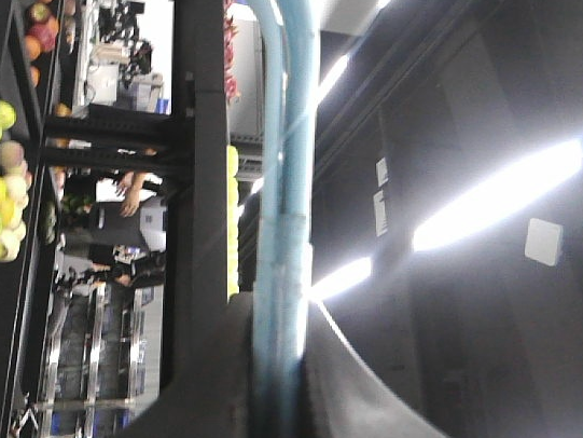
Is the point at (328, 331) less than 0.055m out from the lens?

No

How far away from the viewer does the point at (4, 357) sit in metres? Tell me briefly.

1.476m, roughly.

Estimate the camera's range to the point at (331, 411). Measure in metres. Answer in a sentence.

It's roughly 0.075m from the lens.

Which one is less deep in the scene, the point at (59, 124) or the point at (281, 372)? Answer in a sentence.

I'd say the point at (281, 372).

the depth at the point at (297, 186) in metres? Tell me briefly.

Roughly 0.107m.

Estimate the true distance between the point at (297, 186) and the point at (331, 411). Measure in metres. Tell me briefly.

Roughly 0.046m.

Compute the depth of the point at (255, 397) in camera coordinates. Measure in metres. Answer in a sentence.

The depth is 0.093m.

